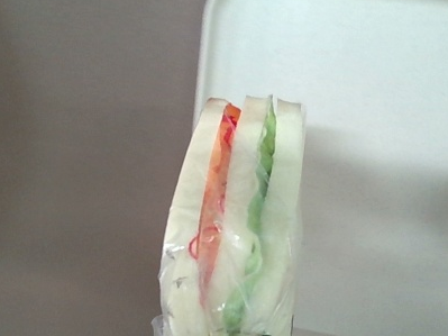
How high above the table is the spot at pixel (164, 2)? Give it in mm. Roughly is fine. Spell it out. Zero millimetres
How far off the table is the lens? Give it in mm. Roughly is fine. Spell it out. Three hundred one millimetres
